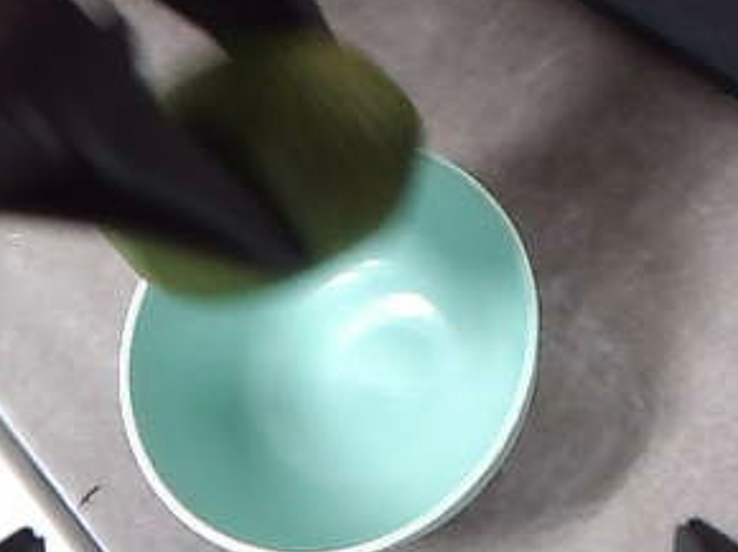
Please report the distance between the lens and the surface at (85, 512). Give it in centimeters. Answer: 37.9 centimeters
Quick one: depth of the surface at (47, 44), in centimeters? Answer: 18.7 centimeters
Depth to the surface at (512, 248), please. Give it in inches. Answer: 11.9 inches
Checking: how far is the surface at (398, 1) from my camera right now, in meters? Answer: 0.407 meters
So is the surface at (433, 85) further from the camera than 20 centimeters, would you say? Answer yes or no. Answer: yes
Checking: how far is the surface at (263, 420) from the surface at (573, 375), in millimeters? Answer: 96 millimeters
